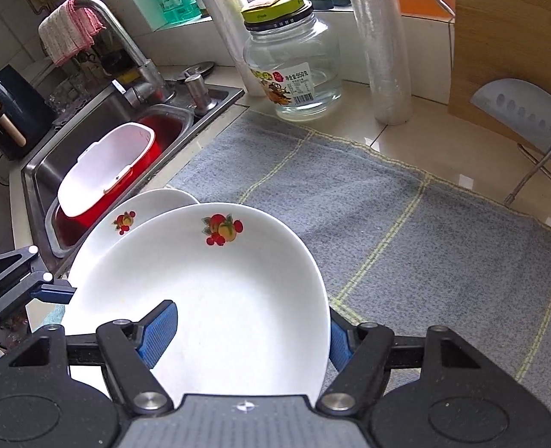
The surface at (34, 230) sits 470 millimetres from the camera.
Seen from the camera, the surface at (76, 103) lies at a depth of 832 millimetres.
The camera's distance to the surface at (312, 117) is greater than its distance to the surface at (343, 438) by 338 millimetres.
From the lens, the surface at (93, 11) is about 435 millimetres away.
The surface at (449, 357) lies at roughly 77 millimetres from the camera.
The estimated distance from the surface at (76, 103) to the surface at (343, 438) is 1106 millimetres.
